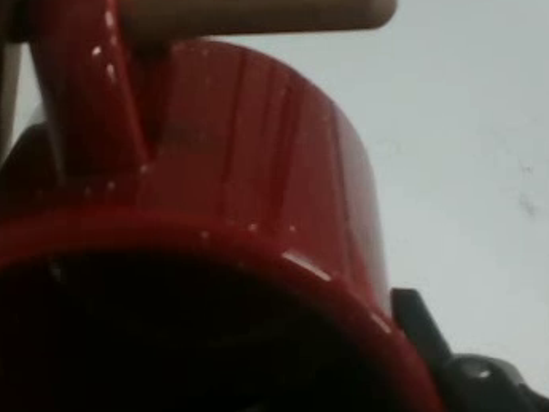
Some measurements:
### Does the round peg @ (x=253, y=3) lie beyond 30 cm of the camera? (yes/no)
No

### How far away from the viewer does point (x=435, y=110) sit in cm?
Approx. 51.1 cm

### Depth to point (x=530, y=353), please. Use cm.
Approx. 47.9 cm

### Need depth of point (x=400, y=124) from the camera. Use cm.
Approx. 50.2 cm

